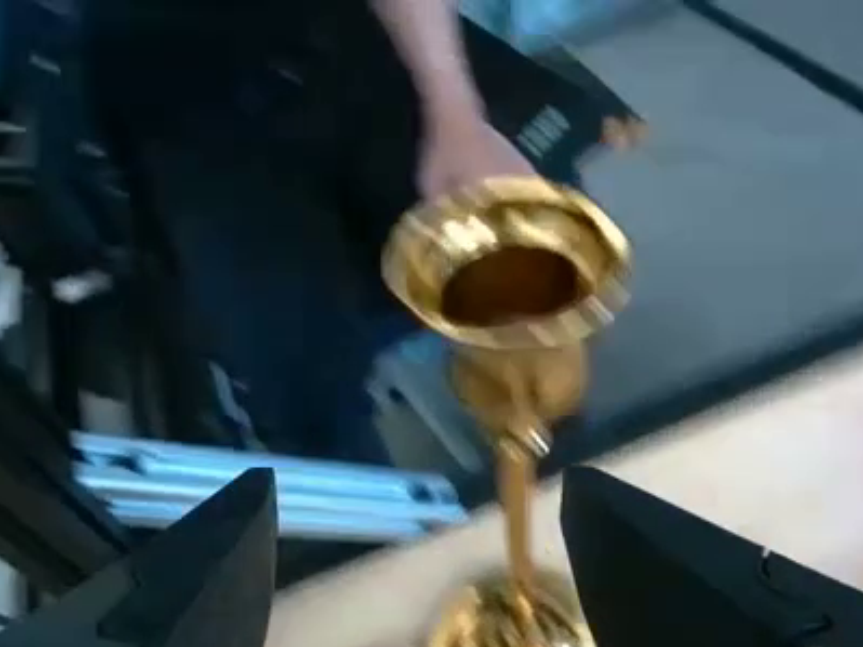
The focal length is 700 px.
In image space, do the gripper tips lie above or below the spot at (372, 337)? below
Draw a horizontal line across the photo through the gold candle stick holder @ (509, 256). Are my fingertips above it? no
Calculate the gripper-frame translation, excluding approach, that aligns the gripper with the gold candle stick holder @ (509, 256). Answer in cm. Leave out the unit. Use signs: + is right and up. [1.1, 3.7]
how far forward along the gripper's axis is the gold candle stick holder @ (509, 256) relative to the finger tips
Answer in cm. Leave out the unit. 1.1
